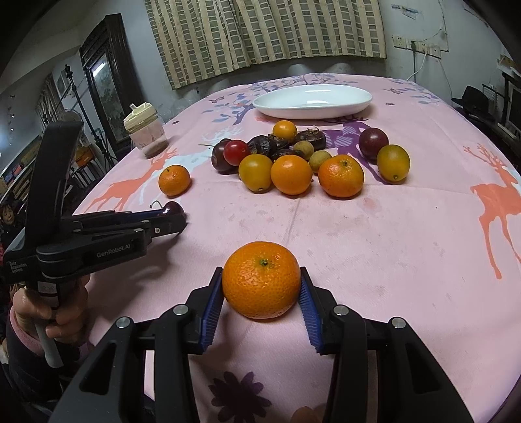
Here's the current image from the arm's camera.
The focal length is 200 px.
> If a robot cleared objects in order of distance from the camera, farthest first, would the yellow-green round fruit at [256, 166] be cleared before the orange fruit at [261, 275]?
yes
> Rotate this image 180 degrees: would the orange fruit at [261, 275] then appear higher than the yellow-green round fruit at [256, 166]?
yes
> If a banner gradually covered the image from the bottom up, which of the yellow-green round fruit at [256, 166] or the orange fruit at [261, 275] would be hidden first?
the orange fruit
